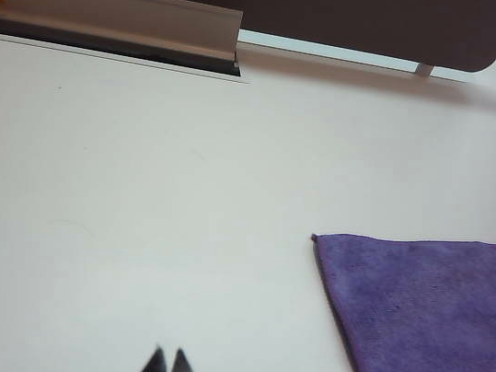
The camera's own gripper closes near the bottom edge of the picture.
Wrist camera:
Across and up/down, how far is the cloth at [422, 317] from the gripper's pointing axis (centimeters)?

13.3 right and 10.1 down

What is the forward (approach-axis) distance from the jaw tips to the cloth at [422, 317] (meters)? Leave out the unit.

0.118

